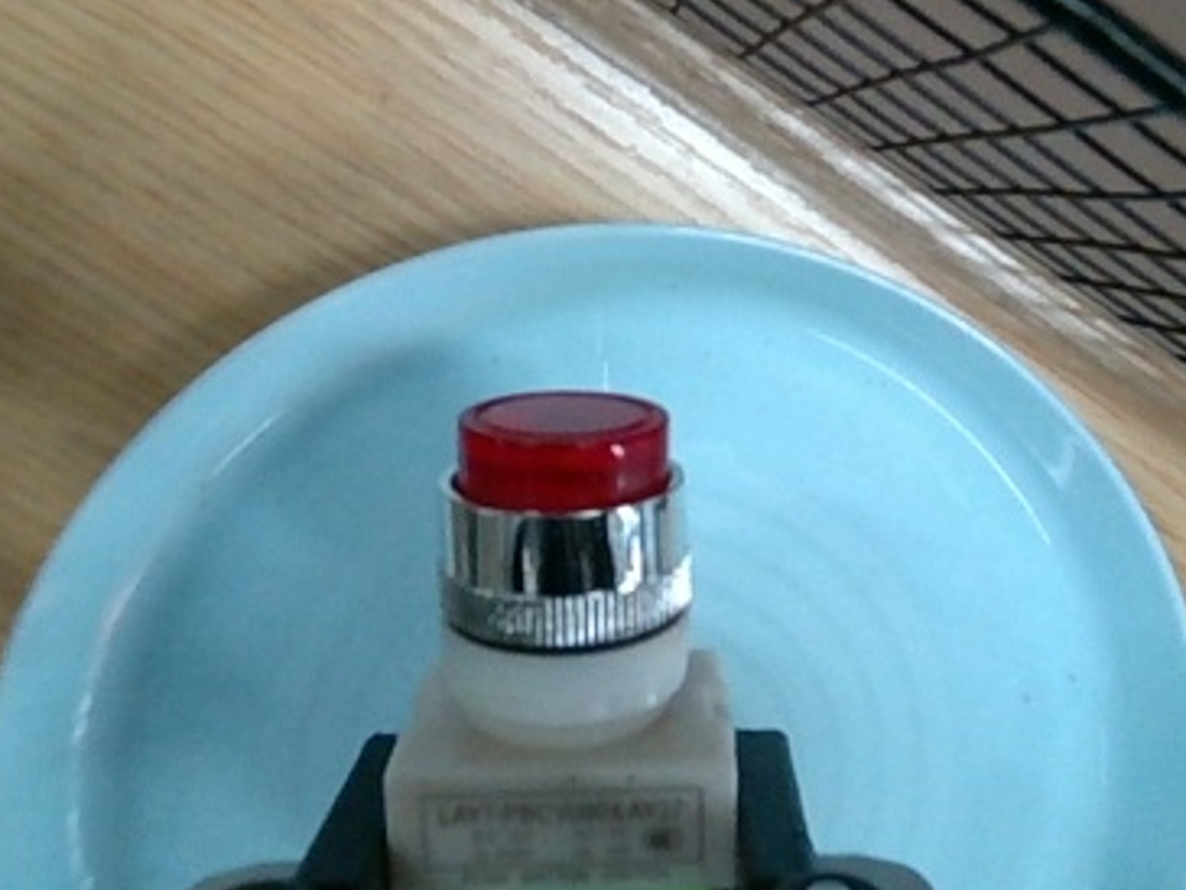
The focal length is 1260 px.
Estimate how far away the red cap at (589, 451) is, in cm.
14.5
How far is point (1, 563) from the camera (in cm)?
19.1
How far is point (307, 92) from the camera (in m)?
0.187
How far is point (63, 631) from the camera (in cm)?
17.7
